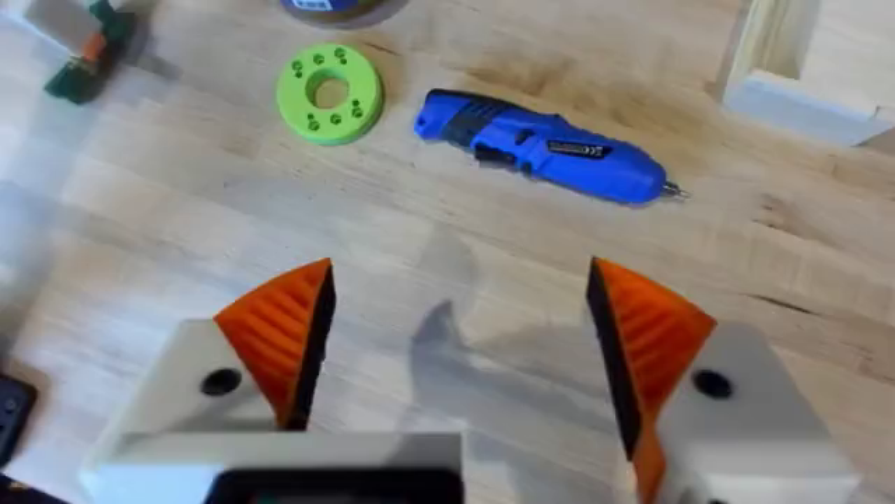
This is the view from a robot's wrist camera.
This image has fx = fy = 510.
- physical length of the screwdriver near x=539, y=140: 22.4 cm
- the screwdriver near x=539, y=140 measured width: 5.3 cm
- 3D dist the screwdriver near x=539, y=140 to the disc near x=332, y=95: 19.0 cm
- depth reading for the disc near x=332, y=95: 45.5 cm
